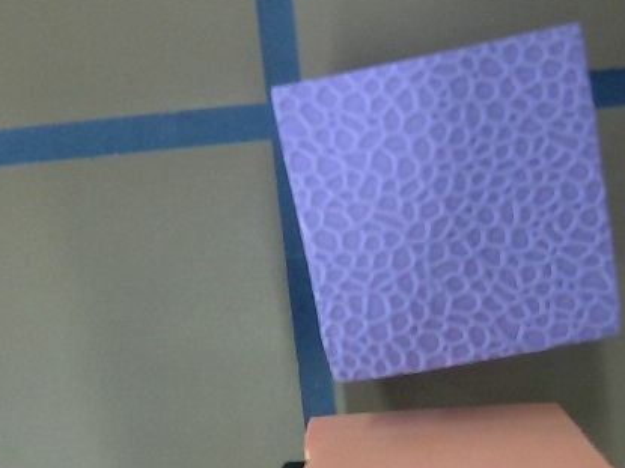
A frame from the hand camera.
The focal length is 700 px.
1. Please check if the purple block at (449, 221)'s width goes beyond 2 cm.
yes
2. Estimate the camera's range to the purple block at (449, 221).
13.6 cm
